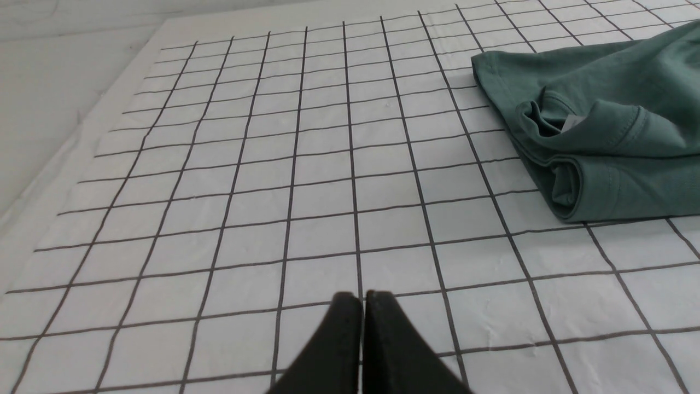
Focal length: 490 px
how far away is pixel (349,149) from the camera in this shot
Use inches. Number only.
16.0
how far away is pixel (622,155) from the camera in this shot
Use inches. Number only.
11.4
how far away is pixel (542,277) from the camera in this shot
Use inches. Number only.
11.3
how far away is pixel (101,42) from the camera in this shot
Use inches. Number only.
27.5
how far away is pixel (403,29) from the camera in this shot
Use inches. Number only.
23.0
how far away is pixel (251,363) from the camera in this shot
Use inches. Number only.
10.4
